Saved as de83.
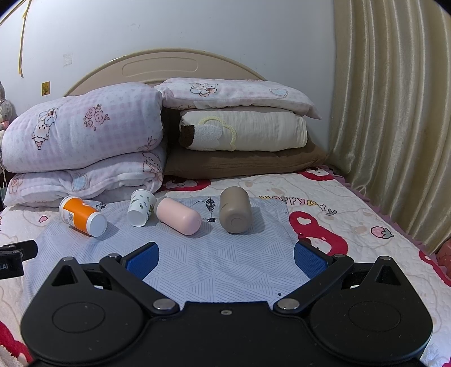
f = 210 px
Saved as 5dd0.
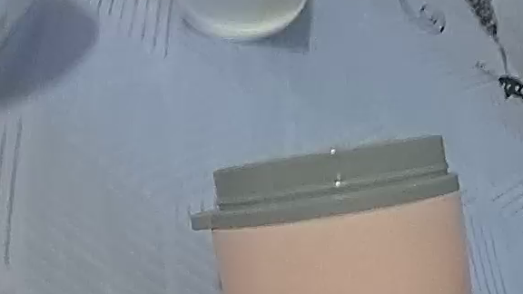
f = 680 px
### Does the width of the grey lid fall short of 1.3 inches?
yes

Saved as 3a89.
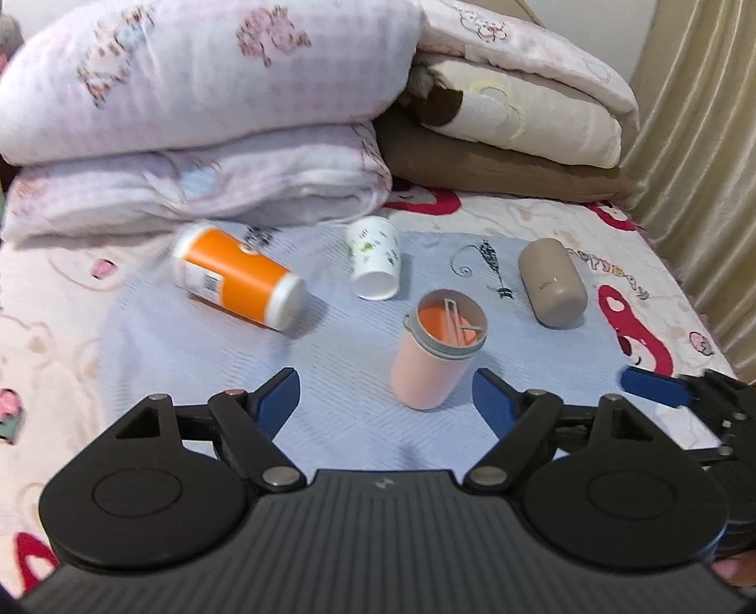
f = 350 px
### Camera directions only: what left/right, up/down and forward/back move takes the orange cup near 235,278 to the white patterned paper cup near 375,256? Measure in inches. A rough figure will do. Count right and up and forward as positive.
(5, 1, 3)

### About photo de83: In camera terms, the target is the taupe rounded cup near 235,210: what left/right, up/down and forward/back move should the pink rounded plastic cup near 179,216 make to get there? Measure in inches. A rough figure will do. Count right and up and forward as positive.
(5, 1, 0)

